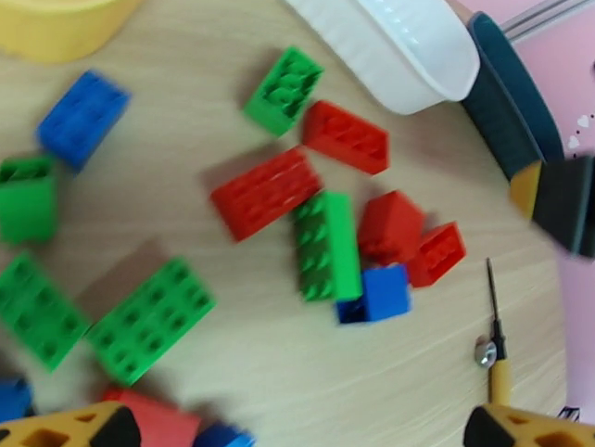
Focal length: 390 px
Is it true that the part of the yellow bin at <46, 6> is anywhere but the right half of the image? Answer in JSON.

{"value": "yes"}

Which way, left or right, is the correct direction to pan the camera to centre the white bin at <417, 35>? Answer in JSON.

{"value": "right"}

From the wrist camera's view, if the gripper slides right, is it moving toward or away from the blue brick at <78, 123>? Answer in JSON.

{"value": "away from"}

